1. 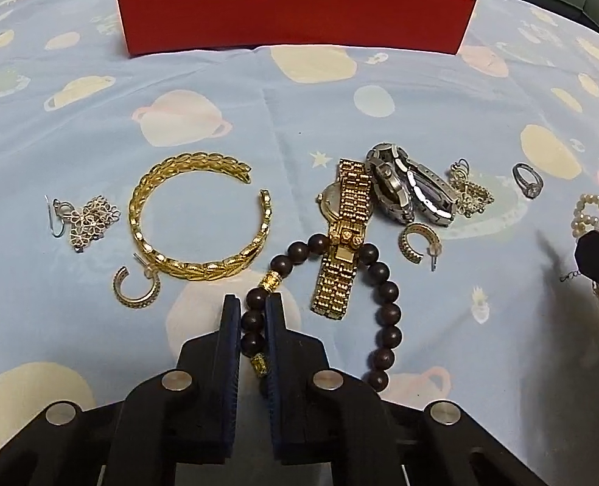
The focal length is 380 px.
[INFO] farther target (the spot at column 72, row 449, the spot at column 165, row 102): the spot at column 165, row 102
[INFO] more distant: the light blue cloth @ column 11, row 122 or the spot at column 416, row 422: the light blue cloth @ column 11, row 122
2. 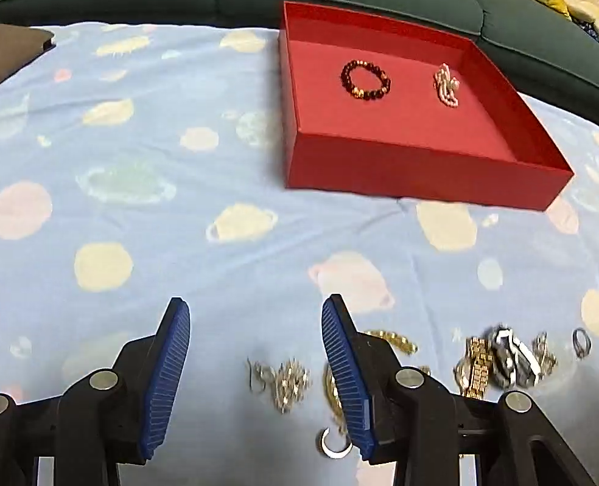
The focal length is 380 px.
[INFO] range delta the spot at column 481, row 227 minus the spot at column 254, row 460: 11 centimeters
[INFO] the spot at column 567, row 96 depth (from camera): 91 centimeters
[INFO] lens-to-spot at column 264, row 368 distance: 18 centimeters
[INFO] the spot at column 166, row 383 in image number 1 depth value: 7 centimeters
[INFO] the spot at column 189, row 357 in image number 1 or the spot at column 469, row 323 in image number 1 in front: the spot at column 189, row 357 in image number 1
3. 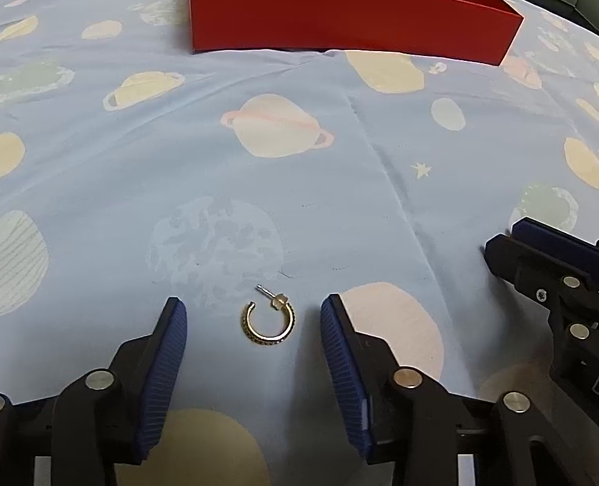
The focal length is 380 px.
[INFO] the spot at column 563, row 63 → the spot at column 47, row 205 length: 47 centimeters
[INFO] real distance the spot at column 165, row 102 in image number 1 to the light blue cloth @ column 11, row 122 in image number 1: 10 centimeters
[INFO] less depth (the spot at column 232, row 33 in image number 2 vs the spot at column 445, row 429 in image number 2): the spot at column 445, row 429 in image number 2
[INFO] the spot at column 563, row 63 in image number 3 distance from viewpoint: 30 centimeters
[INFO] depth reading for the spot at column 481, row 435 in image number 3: 7 centimeters
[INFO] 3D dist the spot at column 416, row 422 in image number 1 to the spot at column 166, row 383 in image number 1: 6 centimeters
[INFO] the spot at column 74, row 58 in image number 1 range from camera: 20 centimeters
